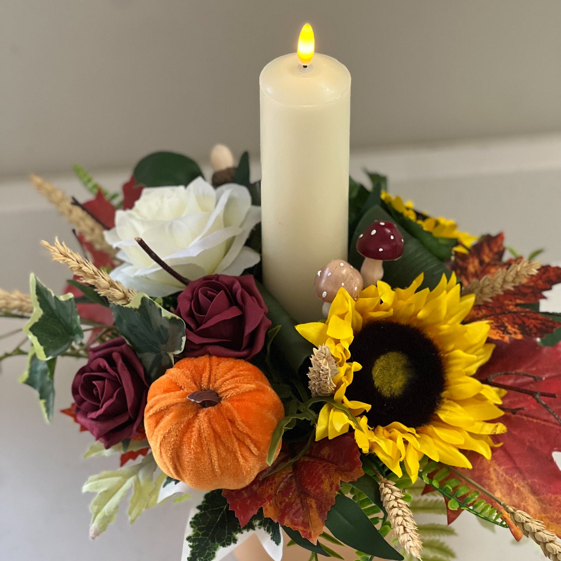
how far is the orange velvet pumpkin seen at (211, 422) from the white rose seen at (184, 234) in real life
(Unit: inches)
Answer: I'd say 5.3in.
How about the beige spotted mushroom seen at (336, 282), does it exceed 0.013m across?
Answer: Yes.
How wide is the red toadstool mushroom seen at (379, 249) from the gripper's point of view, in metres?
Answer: Close to 0.026m.
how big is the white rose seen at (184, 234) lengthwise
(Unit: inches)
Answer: Around 3.6in, longest side.
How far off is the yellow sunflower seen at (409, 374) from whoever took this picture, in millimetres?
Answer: The yellow sunflower seen at (409, 374) sits about 528mm away.
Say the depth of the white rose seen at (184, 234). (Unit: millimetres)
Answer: I'd say 566mm.
